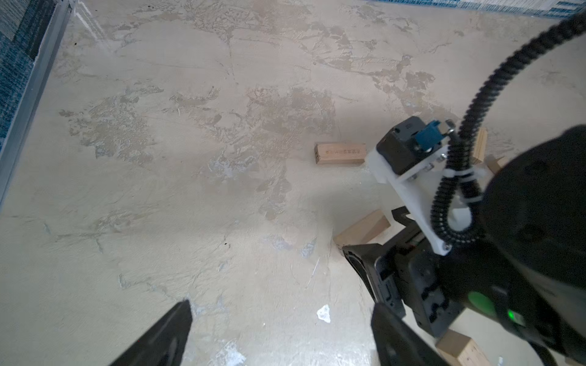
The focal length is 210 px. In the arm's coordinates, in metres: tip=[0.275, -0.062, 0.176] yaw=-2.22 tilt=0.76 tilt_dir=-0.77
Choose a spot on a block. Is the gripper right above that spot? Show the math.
Block: pixel (336, 153)
Where the gripper would land: (264, 261)
Offset right in the image: about 0.101 m
Offset up in the image: about 0.136 m
Image right, in the arm's axes = (cos(yaw), sin(yaw)) = (cos(-2.22), sin(-2.22)) = (-0.605, -0.797)
Image up, in the arm's axes = (-sin(yaw), cos(yaw)) = (0.797, -0.605)
Move = offset right * image right + offset up * image up = 0.101 * (-0.605, -0.797) + 0.136 * (0.797, -0.605) = (0.047, -0.163) m
New position = tip + move = (0.275, -0.062) + (0.047, -0.163) = (0.322, -0.225) m
Length of the move = sqrt(0.047^2 + (-0.163)^2) = 0.170 m
Lined up (within 0.02 m)? 0.170 >= 0.02, so no
